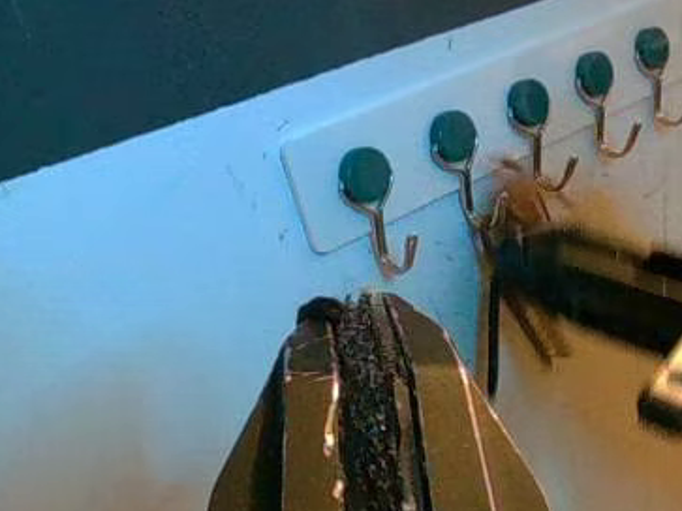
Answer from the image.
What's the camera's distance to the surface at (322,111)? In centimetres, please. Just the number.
21.2

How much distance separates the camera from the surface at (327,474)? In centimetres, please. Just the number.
7.5

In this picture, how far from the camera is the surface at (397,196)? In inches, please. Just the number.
8.9

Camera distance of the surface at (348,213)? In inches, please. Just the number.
8.5

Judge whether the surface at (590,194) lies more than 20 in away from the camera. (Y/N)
N.

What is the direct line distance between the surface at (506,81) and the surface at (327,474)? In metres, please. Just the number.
0.195

